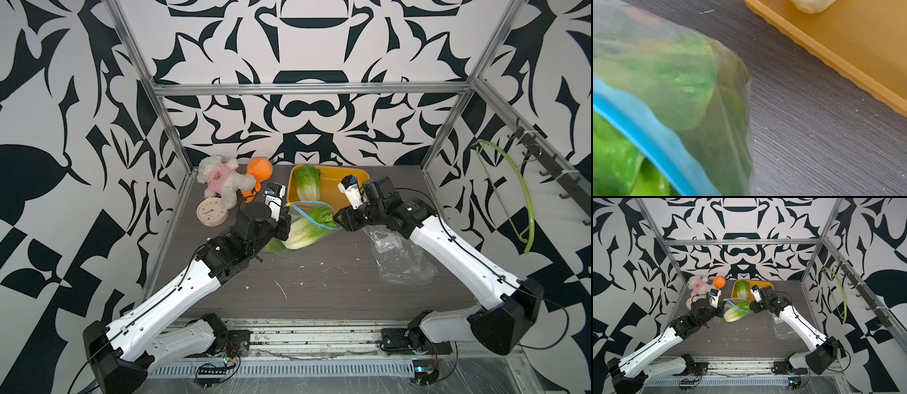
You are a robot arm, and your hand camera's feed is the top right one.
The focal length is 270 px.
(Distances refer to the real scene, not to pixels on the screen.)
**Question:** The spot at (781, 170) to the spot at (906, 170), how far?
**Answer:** About 13.3 cm

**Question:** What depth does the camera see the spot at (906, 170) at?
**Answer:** About 29.8 cm

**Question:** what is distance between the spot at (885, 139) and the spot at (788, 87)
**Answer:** About 12.1 cm

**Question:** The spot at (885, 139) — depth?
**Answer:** About 30.7 cm

